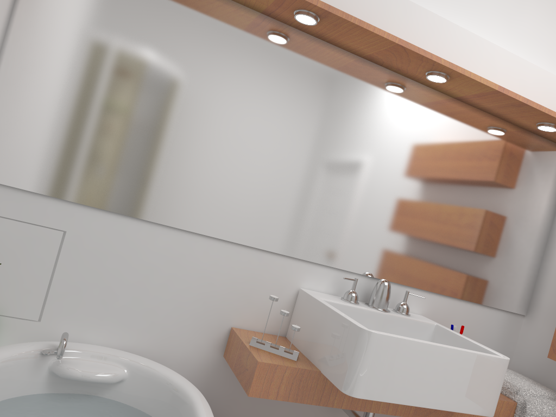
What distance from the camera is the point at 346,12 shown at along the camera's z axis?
5.57 feet

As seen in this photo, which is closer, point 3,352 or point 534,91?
point 3,352

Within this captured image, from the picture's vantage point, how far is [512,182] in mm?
2365

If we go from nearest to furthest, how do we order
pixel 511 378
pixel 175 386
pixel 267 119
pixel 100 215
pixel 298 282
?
1. pixel 175 386
2. pixel 100 215
3. pixel 267 119
4. pixel 298 282
5. pixel 511 378

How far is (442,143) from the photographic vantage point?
7.23 ft

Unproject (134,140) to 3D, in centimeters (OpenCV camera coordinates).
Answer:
(-52, -25, 174)

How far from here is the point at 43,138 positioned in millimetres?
1643

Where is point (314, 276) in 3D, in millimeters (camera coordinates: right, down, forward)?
(154, 290, 2052)

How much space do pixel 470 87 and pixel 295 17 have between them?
81cm

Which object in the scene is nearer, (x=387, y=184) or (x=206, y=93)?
(x=206, y=93)

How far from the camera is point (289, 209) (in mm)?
1975

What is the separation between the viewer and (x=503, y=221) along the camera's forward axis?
2.37 metres

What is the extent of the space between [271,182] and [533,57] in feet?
4.84

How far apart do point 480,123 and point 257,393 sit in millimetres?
1586

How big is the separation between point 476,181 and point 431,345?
3.26 feet

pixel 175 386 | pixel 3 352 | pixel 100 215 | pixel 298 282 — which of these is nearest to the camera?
pixel 3 352

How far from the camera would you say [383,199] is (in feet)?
6.97

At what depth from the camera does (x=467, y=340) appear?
76.4 inches

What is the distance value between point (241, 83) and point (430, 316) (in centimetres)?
138

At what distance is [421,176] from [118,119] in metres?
1.32

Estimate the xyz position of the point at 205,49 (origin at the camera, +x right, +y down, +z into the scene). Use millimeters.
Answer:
(-271, -596, 1800)

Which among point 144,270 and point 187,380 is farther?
point 144,270

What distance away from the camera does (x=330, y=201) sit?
2.04 meters
